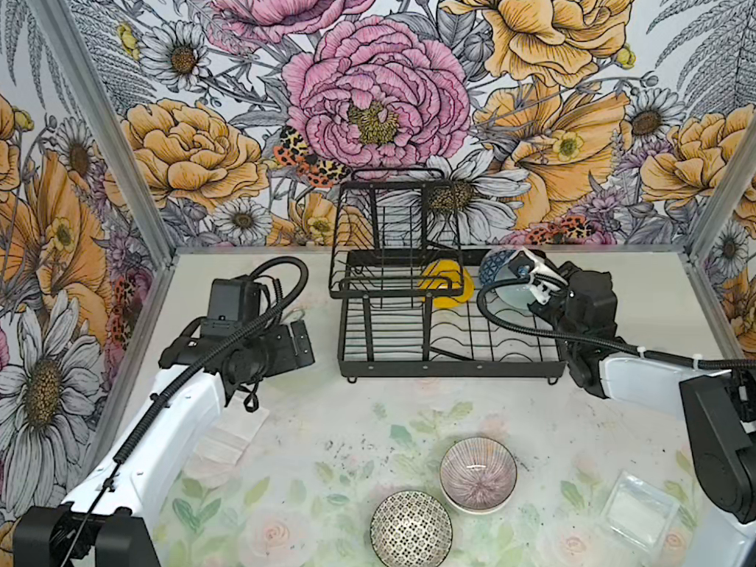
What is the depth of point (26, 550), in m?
0.416
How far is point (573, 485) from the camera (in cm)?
90.3
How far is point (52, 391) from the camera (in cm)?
88.9
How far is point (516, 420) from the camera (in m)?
0.985
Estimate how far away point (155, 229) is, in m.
1.201
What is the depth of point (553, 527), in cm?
86.7
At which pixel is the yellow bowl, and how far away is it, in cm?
(447, 277), 82.4 cm
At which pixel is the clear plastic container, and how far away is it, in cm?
(637, 514), 87.4 cm
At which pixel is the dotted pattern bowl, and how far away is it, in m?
(411, 533), 0.845 m
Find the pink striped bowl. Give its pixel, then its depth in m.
(478, 475), 0.876 m
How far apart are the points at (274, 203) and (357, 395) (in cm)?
45.9
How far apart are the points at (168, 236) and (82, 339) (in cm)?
34.7
